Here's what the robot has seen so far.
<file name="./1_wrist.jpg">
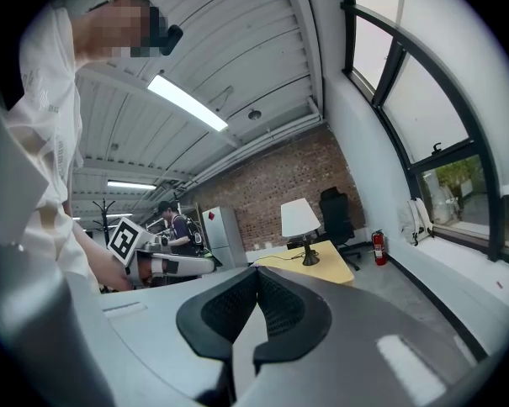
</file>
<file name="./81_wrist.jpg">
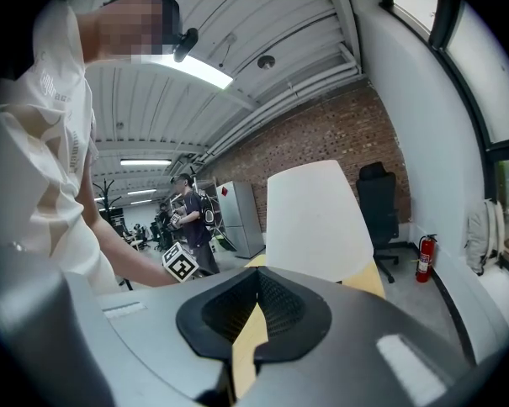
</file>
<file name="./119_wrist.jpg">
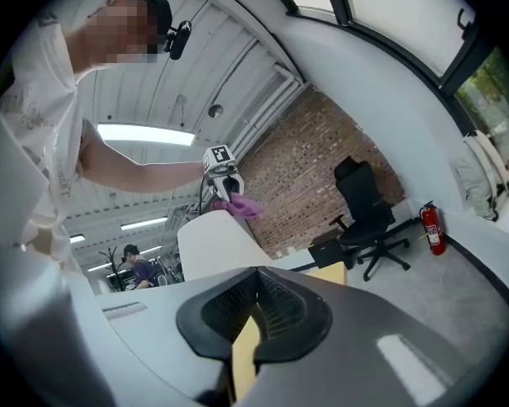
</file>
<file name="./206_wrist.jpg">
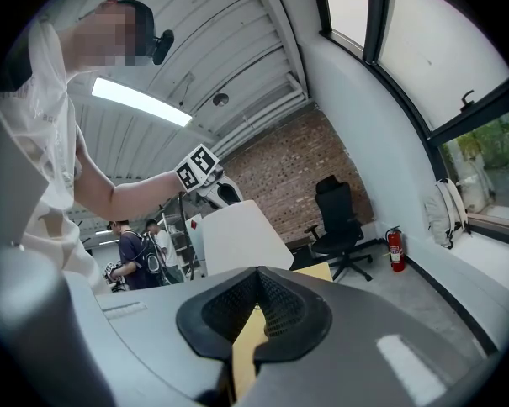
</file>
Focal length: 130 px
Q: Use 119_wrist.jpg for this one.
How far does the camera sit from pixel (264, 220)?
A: 8.2 feet.
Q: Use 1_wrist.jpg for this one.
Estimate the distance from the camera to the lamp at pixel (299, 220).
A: 2.0 feet.
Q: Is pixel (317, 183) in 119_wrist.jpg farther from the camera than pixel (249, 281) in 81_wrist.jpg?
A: Yep.
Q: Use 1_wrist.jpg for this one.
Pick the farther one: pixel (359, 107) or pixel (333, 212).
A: Pixel (333, 212).
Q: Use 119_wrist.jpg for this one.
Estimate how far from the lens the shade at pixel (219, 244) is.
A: 0.8 feet.
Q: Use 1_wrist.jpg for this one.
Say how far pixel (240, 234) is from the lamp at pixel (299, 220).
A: 8.4 feet.
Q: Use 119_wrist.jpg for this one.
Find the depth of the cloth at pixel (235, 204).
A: 1.2 feet.
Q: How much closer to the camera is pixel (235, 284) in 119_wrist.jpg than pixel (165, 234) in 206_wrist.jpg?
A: 6.2 feet.
